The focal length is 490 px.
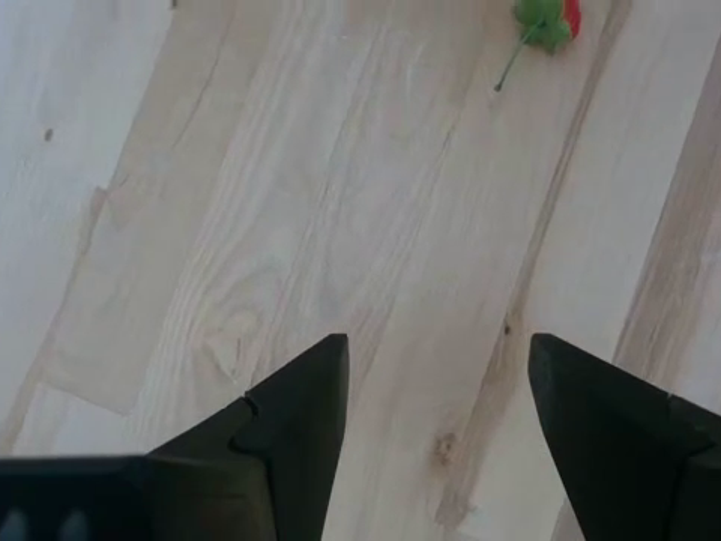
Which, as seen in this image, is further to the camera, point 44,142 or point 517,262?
point 44,142

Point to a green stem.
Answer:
[553, 18]

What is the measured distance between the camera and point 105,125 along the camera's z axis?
0.763 feet

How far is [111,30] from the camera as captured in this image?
23.5cm

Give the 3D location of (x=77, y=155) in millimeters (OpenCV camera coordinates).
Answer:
(-130, -53, 234)

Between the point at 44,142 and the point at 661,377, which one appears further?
the point at 44,142

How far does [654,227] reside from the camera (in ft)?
0.634

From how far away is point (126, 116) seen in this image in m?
0.231

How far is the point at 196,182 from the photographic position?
0.224m

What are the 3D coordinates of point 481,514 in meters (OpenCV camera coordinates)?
(0.050, 0.101, 0.197)

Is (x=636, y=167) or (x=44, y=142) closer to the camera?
(x=636, y=167)

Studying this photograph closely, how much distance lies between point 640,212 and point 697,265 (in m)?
0.032

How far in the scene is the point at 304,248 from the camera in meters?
0.215

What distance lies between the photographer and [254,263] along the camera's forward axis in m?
0.218

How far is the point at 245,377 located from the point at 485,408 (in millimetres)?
104

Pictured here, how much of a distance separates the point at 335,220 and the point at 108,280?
4.20 inches

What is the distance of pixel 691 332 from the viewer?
188mm
